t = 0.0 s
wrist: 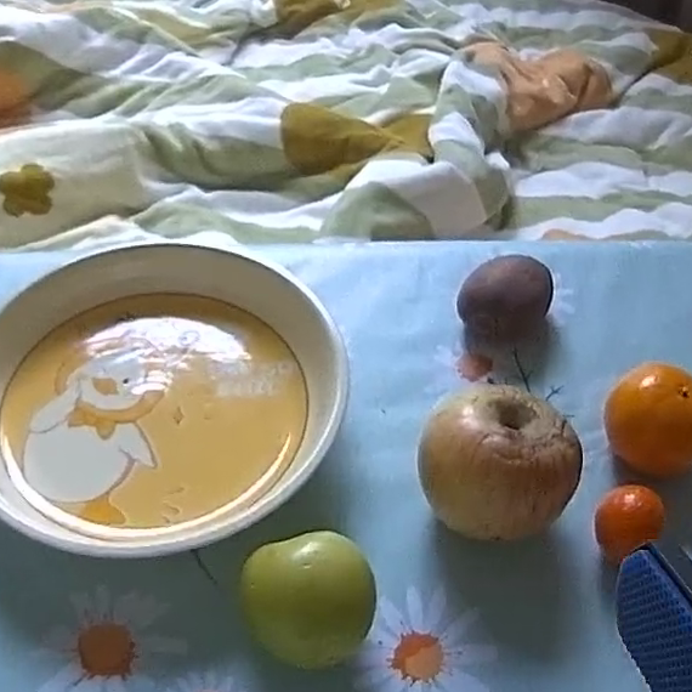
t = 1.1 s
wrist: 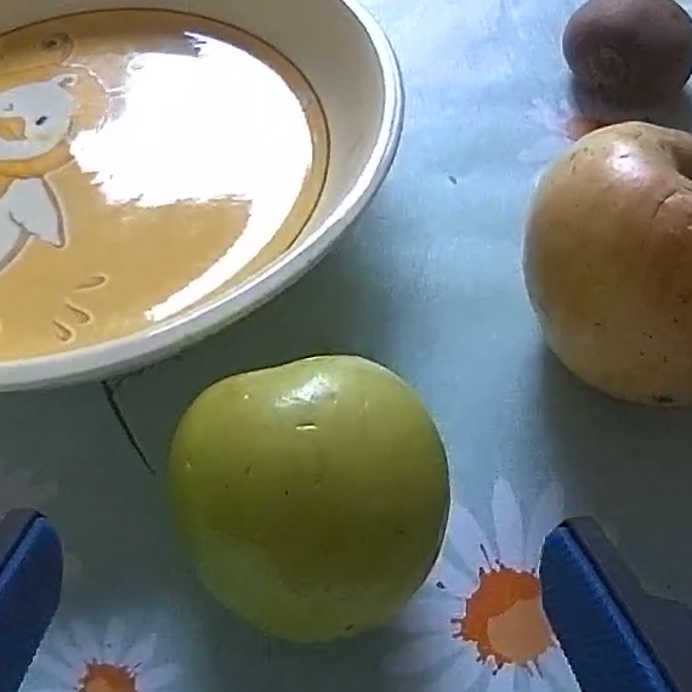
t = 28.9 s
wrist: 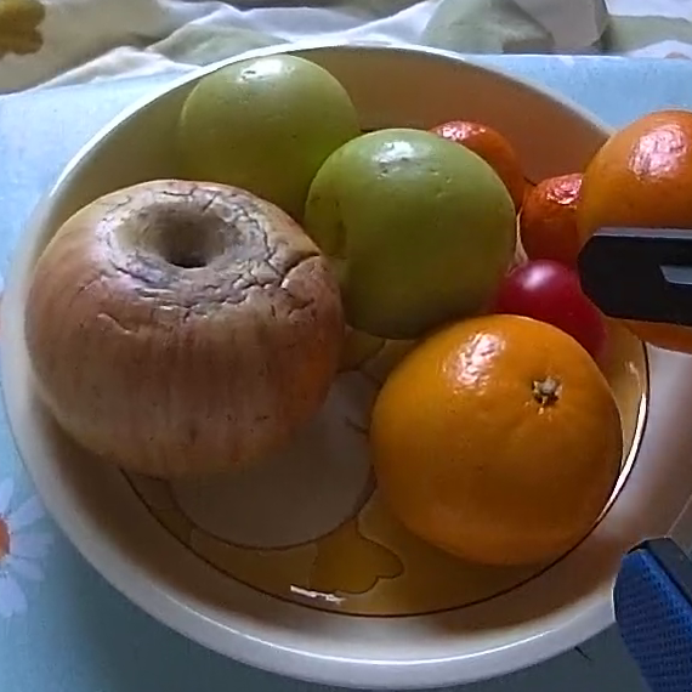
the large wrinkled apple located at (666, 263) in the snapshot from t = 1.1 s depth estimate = 14.2 cm
